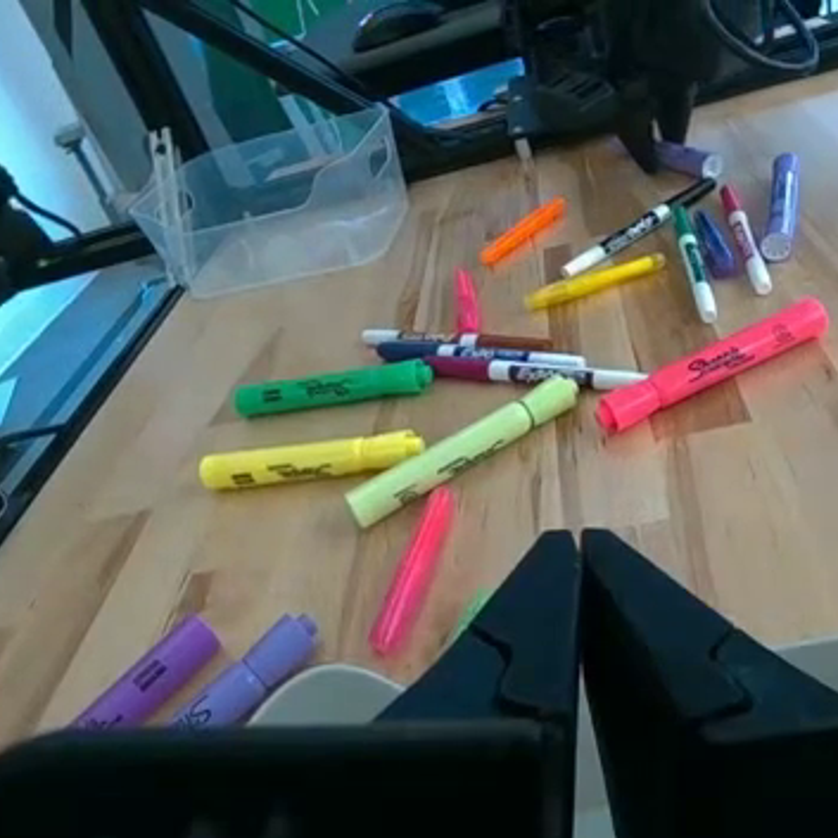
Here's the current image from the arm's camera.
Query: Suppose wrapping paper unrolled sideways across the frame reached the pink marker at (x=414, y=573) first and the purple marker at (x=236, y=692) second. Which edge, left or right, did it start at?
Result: Right
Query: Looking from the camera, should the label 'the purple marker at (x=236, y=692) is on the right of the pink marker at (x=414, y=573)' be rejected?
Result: Yes
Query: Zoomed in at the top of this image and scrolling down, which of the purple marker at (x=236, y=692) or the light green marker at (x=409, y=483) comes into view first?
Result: The light green marker
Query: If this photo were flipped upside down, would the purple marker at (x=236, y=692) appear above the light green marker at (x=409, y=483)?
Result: Yes
